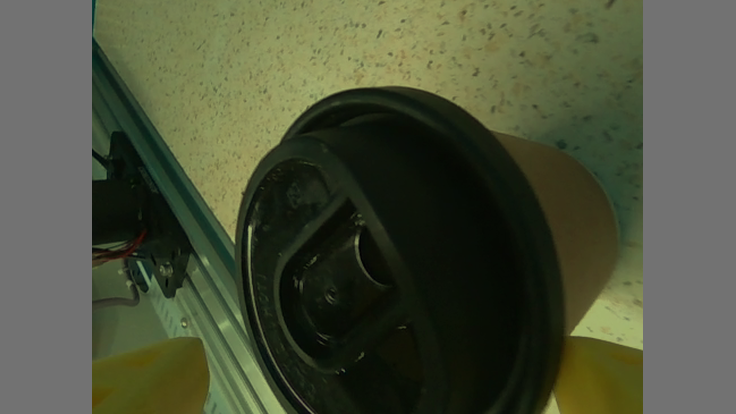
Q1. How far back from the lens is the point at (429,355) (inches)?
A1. 3.0

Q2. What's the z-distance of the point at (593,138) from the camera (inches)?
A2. 5.9

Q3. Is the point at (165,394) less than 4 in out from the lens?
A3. yes

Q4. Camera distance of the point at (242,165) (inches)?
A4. 12.4

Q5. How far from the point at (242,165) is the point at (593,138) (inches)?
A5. 9.2

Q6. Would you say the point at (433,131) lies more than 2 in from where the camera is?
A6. yes

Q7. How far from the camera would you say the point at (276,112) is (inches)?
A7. 11.0

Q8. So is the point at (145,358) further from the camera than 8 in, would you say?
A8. no

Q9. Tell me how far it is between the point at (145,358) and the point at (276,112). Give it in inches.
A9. 8.6

